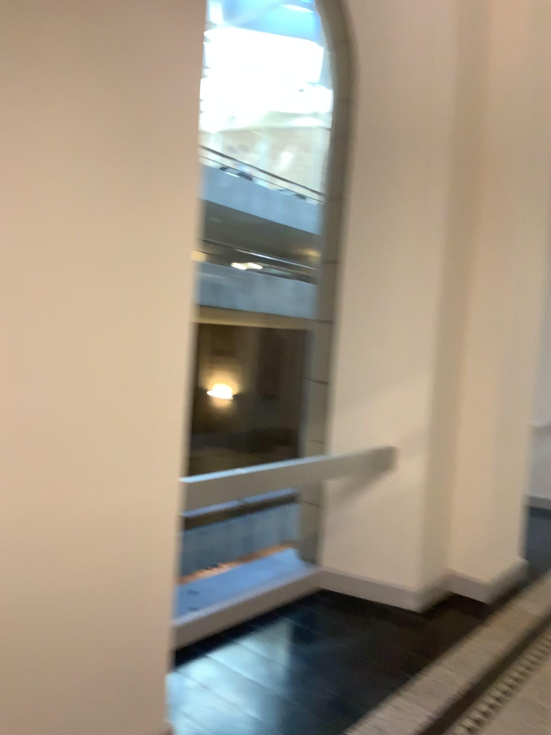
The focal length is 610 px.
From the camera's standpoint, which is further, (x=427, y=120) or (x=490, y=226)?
(x=490, y=226)

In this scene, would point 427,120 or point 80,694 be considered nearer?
point 80,694

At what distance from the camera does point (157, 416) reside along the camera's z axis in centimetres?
211

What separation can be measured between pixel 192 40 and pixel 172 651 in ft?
8.41

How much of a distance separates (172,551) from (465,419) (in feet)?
8.01

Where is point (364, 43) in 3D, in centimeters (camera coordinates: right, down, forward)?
(55, -201, 383)

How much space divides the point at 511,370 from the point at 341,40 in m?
2.35

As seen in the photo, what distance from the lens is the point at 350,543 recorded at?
3.89 meters

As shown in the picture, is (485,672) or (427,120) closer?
(485,672)

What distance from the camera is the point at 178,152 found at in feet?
6.86

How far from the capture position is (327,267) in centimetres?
399

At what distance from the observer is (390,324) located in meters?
3.79

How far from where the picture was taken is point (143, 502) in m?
2.09

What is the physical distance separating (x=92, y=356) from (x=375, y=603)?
2.61m

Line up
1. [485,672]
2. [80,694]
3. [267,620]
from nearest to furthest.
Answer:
[80,694] → [485,672] → [267,620]

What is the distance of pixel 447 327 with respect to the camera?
3.92 m

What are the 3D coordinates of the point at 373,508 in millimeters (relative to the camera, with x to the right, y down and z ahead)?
(602, 892, 3836)

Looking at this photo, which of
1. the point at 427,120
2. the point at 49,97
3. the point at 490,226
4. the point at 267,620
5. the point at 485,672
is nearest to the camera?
the point at 49,97

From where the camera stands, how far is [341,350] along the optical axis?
391cm

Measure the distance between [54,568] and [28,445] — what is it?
1.31 feet

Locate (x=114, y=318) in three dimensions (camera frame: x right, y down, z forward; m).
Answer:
(-0.51, -0.15, 1.95)

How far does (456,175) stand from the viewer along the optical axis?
3.75 metres

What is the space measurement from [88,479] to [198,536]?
2223 mm
